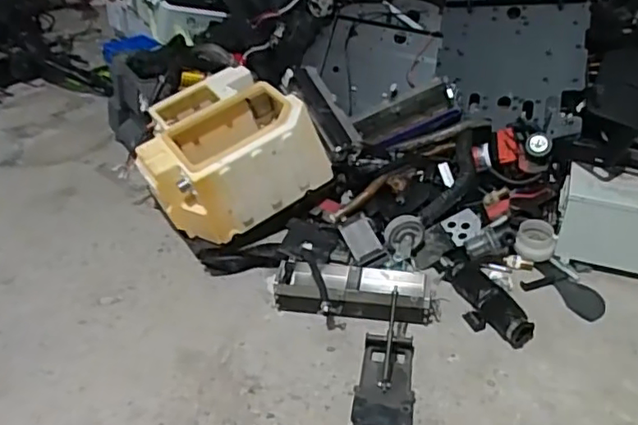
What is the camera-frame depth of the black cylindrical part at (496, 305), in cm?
135.8
